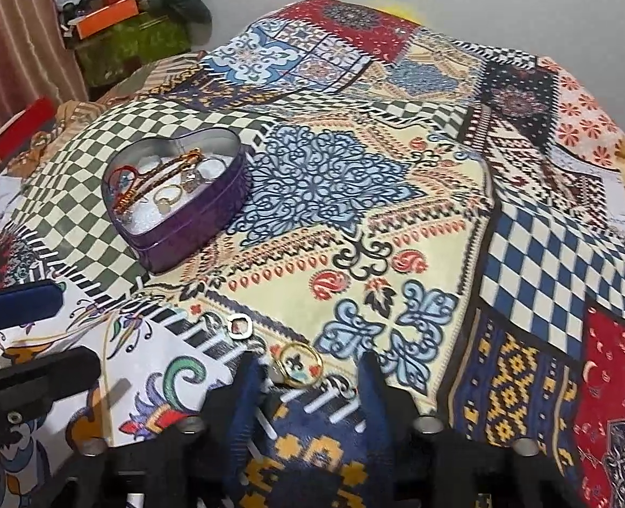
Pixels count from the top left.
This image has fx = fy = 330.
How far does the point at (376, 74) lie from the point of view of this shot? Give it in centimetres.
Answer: 45.4 centimetres
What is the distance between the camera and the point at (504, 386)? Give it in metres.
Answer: 0.130 metres
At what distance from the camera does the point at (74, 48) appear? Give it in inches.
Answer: 42.5 inches
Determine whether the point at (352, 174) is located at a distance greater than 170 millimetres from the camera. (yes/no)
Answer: yes
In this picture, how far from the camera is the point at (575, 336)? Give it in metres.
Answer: 0.146 metres
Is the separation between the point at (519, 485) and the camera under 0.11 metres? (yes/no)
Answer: yes
